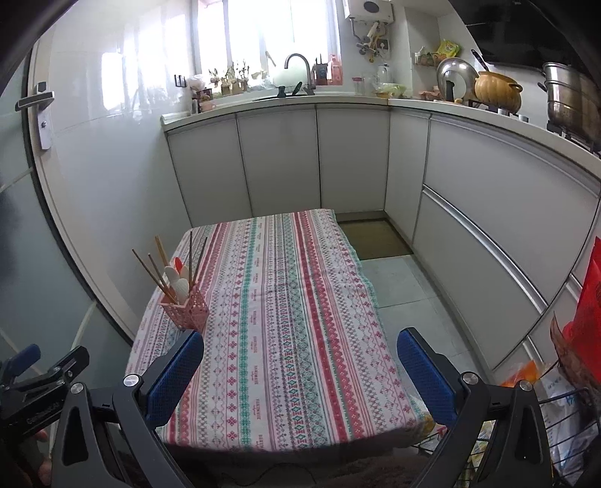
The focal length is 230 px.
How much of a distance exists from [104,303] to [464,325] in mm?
1151

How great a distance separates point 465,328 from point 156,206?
140.5 centimetres

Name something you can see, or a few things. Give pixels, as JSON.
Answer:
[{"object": "wire basket", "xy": [563, 432]}]

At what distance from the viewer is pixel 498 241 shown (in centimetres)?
48.6

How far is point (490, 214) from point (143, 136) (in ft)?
4.458

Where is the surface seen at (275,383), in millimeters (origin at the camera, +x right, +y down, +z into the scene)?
(-49, 223, 388)

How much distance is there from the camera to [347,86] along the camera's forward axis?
1.297m

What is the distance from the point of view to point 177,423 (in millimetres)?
309

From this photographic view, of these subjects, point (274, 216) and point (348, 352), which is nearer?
point (348, 352)

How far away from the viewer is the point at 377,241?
1256mm

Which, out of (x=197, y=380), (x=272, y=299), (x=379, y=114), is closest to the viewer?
(x=197, y=380)

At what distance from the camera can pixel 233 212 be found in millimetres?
1291

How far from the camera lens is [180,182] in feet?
3.704

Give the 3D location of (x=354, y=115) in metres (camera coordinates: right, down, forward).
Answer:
(0.273, -0.770, 0.996)

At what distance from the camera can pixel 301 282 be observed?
1.930ft

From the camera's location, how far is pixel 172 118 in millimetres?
955

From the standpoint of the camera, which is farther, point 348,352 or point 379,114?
point 379,114

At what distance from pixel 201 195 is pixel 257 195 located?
0.328 meters
